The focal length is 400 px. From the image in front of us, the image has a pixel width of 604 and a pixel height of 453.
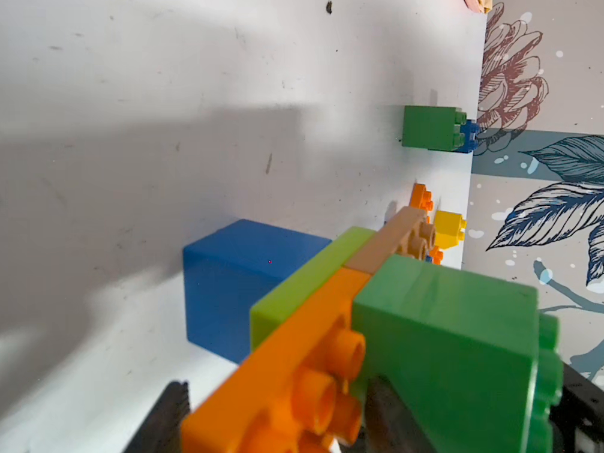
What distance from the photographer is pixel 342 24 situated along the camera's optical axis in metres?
0.201

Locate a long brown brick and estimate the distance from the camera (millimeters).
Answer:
(382,245), 134 millimeters

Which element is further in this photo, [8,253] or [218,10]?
[218,10]

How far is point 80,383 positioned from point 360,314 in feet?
0.239

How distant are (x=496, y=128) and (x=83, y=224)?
0.833 metres

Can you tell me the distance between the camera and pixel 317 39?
18.1 centimetres

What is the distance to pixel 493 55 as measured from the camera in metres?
0.762

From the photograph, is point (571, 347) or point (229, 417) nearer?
point (229, 417)

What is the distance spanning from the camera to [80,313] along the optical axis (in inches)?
3.99

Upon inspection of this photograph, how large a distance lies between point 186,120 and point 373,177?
7.22 inches

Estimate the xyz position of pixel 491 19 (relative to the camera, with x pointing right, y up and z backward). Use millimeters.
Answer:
(357, 369, -749)

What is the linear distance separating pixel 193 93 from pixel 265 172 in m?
0.050

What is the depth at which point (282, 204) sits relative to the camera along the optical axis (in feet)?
0.584

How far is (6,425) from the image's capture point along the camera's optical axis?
0.091 metres

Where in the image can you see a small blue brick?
(237, 282)

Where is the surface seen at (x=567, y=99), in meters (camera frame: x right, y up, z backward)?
(0.467, 0.213, -0.727)

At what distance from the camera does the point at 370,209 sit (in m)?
0.288

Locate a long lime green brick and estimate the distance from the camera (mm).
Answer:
[302, 291], 108 mm

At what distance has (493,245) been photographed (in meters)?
0.840

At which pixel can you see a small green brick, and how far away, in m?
[454, 363], 0.093 m

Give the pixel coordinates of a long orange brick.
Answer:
(262, 444)

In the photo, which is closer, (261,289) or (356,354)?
(356,354)
